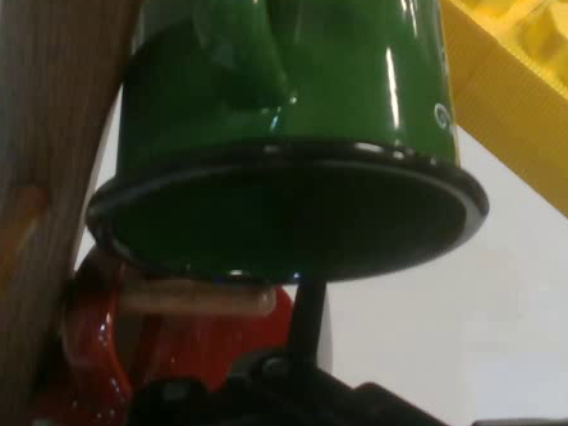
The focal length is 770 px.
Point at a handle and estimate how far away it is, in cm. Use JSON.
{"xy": [230, 14], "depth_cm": 13.6}
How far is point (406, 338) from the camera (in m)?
0.44
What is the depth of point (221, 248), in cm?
20.3
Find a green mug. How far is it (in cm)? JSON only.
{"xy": [287, 142], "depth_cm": 14.1}
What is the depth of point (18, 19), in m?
0.14
